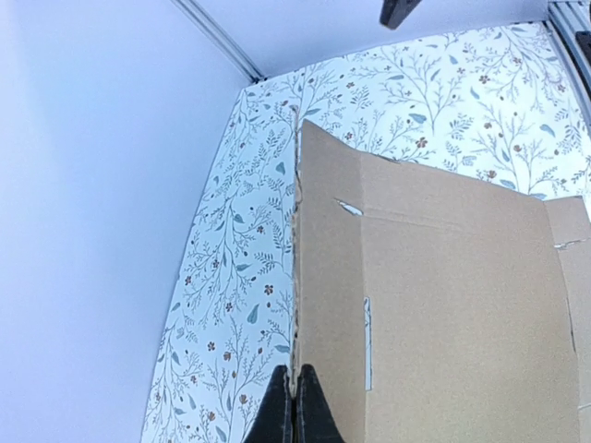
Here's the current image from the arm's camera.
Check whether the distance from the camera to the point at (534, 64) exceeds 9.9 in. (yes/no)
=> yes
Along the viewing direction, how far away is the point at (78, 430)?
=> roughly 14.5 in
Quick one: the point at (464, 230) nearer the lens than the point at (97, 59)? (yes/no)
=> yes
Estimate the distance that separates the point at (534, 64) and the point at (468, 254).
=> roughly 14.9 in
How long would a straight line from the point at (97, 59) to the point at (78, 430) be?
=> roughly 25.8 in
